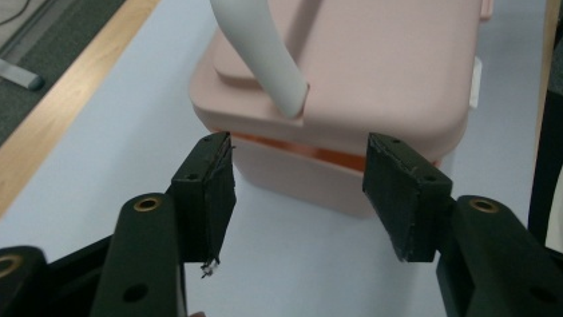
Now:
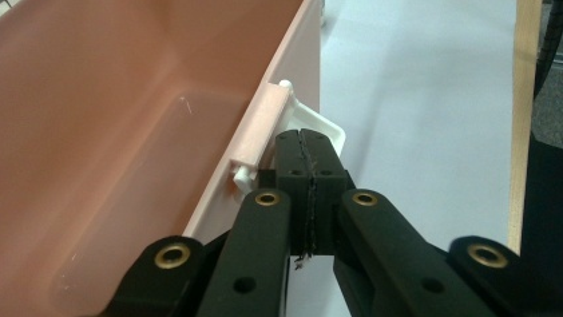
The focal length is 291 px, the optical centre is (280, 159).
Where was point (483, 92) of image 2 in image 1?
[523, 47]
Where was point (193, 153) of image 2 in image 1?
hidden
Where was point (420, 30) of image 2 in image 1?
out of view
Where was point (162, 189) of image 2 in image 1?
hidden
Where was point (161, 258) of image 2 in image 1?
on the gripper
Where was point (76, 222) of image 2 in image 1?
hidden
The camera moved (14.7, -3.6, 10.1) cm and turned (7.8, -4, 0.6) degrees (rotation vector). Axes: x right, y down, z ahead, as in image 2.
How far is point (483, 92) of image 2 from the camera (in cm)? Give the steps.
Same point in image 1: (523, 47)
Lens distortion: small
With the camera's turn undone = (523, 47) rotated by (-7.8, 4, -0.6) degrees = (547, 82)
Parallax in x = 547 - 483 = 64 px
Pixels from centre = 547 - 280 = 267 px
Depth = (focal length * move right - pixels from centre * move ahead) / parallax = (291 * 14.7 - 267 * 10.1) / 64 = (4277.7 - 2696.7) / 64 = 1581 / 64 = 24.7 cm
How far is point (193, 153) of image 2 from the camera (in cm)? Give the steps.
Same point in image 1: hidden, so can't triangulate
Estimated depth ~ 24.8 cm
